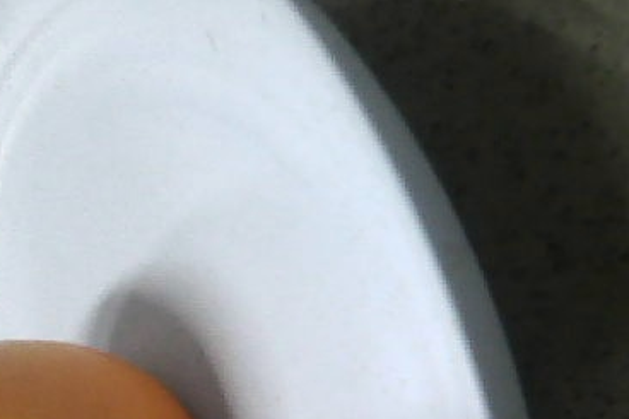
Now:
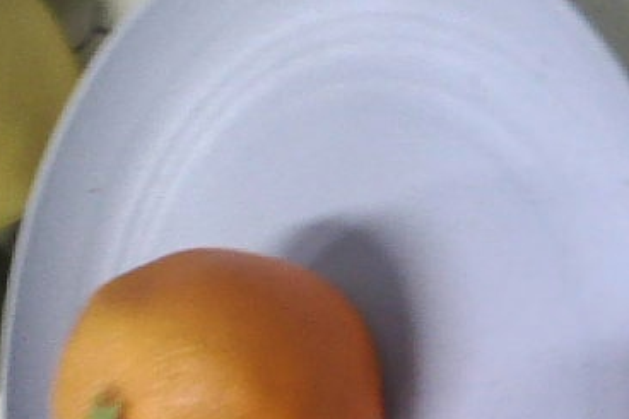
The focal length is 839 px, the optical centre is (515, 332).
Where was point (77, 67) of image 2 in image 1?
out of view
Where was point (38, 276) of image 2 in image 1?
out of view
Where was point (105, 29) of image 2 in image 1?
out of view
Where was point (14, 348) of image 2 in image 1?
out of view
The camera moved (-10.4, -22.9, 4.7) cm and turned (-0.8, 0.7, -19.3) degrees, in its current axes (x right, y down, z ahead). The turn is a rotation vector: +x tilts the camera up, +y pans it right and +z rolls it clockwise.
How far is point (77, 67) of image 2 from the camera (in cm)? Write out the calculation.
In image 1: out of view, so can't triangulate
Depth ≈ 28.1 cm
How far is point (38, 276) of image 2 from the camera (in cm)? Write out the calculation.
In image 1: out of view, so can't triangulate
Depth ≈ 25.6 cm
